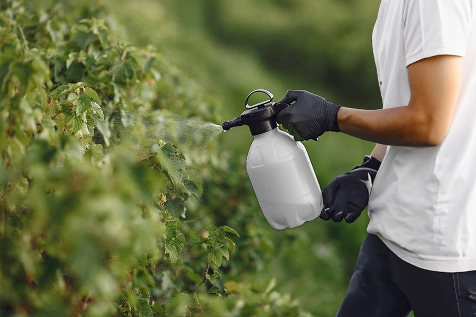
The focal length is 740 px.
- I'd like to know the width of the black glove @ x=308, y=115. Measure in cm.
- 10.3 centimetres
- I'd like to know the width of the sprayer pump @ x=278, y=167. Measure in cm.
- 13.8 centimetres
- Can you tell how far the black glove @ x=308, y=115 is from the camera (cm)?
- 160.5 centimetres
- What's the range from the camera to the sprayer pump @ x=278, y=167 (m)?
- 1.620 metres
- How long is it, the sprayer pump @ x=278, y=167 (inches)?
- 12.2 inches
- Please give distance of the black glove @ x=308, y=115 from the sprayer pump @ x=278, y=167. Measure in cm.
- 13.0 centimetres
